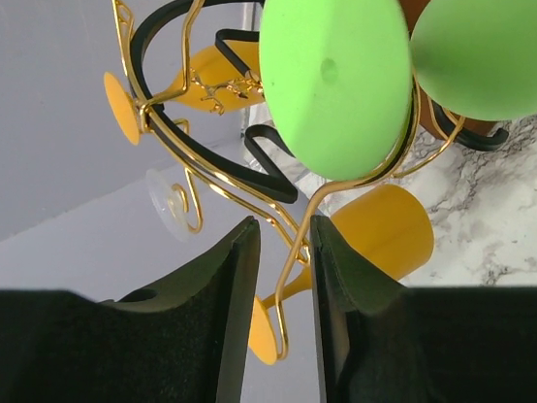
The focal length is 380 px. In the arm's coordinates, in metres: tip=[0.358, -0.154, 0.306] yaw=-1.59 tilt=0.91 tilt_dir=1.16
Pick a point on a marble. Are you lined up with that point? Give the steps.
Marble: at (520, 213)
Where the gripper would land, going straight down: (315, 205)
Offset right in the picture: about 0.009 m
Offset up in the picture: about -0.143 m
Picture right, in the arm's axes = (cos(yaw), sin(yaw)) = (cos(-1.59), sin(-1.59)) = (-0.019, -1.000)
Picture up, in the arm's axes = (-sin(yaw), cos(yaw)) = (1.000, -0.019)
Move = offset right * picture right + offset up * picture up = 0.009 * (-0.019, -1.000) + (-0.143) * (1.000, -0.019) = (-0.143, -0.006) m
Goal = tip + move = (0.358, -0.154) + (-0.143, -0.006) = (0.215, -0.160) m
Length of the move = sqrt((-0.143)^2 + (-0.006)^2) = 0.143 m
Lined up (within 0.02 m)? 0.143 >= 0.02, so no
